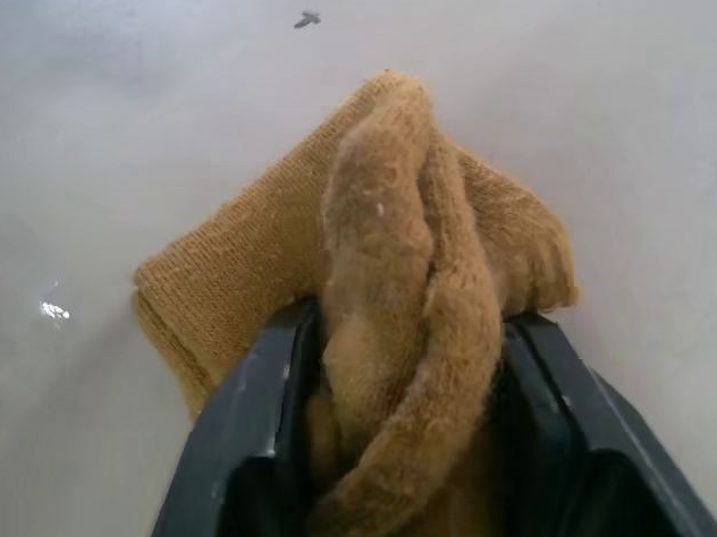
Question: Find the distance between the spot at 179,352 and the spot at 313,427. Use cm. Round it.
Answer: 4 cm

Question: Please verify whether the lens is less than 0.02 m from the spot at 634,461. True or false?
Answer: false

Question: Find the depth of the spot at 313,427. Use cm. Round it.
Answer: 7 cm

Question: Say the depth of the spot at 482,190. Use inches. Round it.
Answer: 3 in

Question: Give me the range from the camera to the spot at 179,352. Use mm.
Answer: 96 mm

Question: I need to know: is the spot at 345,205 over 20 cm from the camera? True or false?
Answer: false

